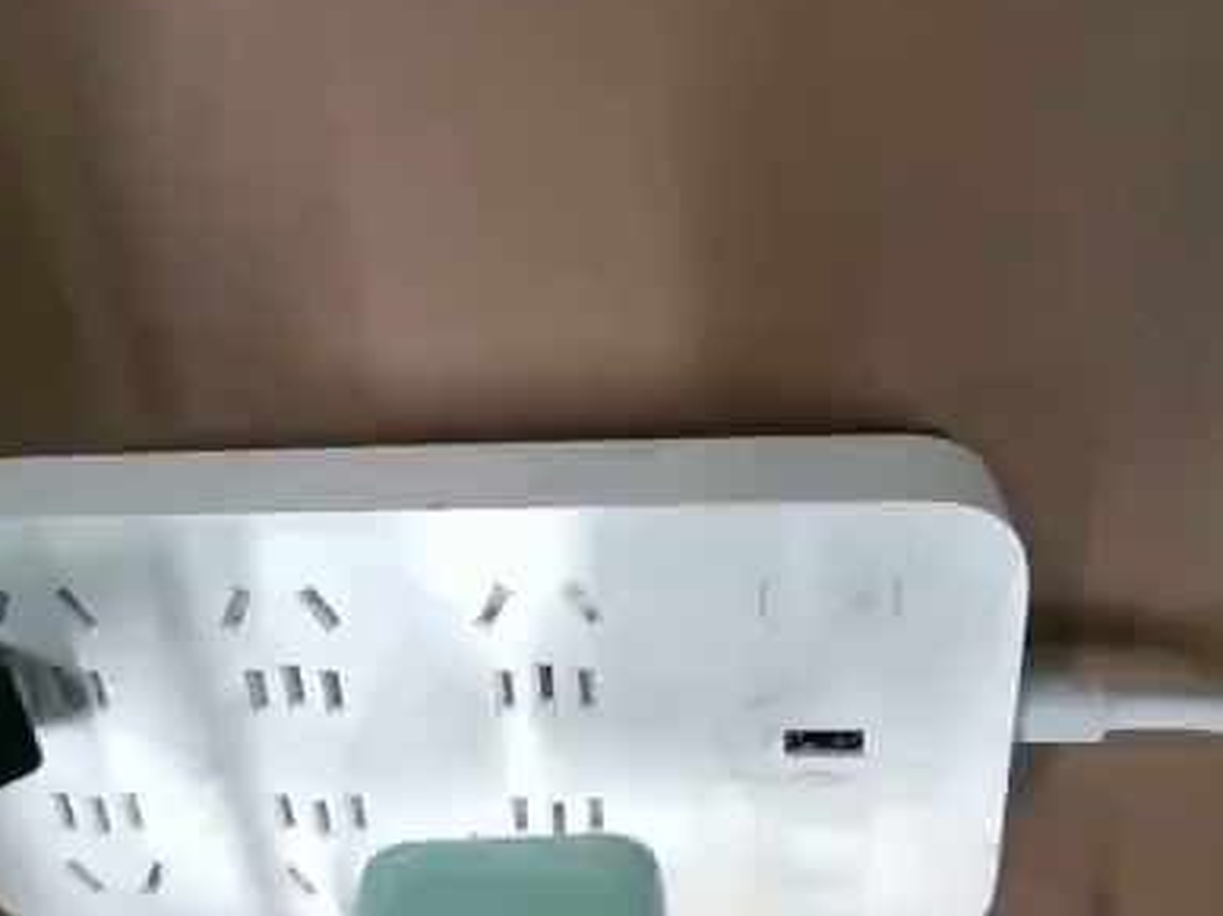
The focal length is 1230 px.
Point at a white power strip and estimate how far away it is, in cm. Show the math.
Position in the image: (728, 652)
Edge pixels: (93, 694), (1016, 694)
Apparent size = 1016 − 93 = 923 px
Actual size ≈ 14.8 cm
Distance from the camera = focal length × actual size ÷ apparent size = 1230 × 14.8 ÷ 923 = 19.7 cm
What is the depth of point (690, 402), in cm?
20.0
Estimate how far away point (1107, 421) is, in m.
0.20
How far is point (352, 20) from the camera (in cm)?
17.7
